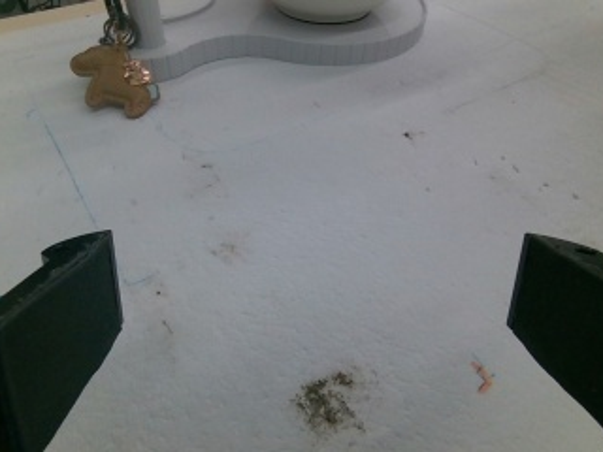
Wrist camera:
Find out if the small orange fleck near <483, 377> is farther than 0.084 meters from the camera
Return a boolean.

True

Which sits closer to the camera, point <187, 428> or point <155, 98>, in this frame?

point <187, 428>

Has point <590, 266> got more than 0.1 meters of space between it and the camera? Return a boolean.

False

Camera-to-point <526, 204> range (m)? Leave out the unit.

0.208

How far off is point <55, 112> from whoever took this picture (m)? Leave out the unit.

0.229

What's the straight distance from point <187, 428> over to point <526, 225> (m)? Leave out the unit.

0.171

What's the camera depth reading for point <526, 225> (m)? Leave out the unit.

0.199

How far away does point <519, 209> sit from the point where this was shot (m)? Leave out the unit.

0.205

